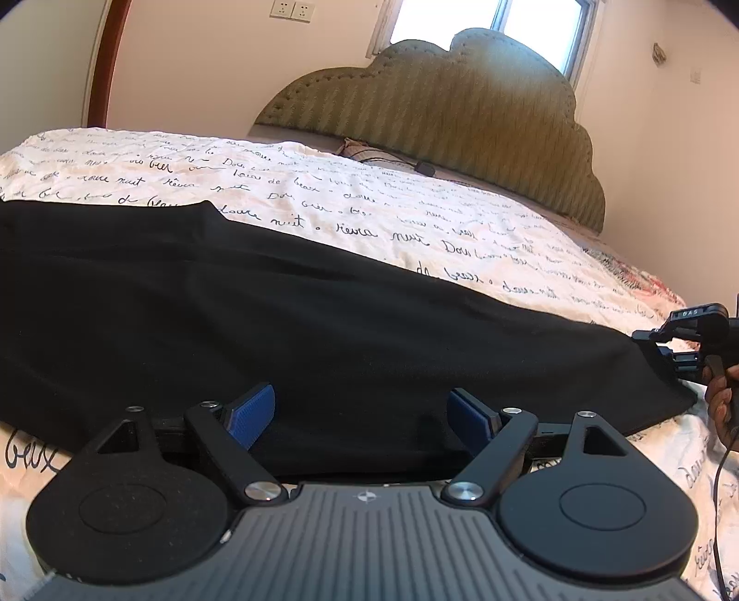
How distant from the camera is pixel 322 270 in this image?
22.9cm

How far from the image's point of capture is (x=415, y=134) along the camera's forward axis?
135.6cm

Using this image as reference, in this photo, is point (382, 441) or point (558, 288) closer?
point (382, 441)

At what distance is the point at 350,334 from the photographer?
188 mm

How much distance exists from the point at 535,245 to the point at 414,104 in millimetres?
1085

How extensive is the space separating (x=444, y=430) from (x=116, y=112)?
5.559 feet

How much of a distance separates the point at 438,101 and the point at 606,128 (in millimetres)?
1197

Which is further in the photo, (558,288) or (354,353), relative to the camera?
(558,288)

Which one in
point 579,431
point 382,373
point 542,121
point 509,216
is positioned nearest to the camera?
point 579,431

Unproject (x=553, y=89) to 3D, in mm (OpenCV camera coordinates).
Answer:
(985, -1156, 1300)

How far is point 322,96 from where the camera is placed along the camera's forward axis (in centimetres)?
119.3

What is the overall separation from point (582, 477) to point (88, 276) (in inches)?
9.25

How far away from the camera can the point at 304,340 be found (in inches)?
6.81

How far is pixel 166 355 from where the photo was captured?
0.14m

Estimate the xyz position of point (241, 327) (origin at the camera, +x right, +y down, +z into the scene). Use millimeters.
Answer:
(-62, 8, 167)

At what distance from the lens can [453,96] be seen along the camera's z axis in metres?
1.27

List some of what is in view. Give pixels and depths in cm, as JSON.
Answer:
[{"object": "padded olive headboard", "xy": [462, 115], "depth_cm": 133.3}]

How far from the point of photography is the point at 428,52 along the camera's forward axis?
3.747 feet
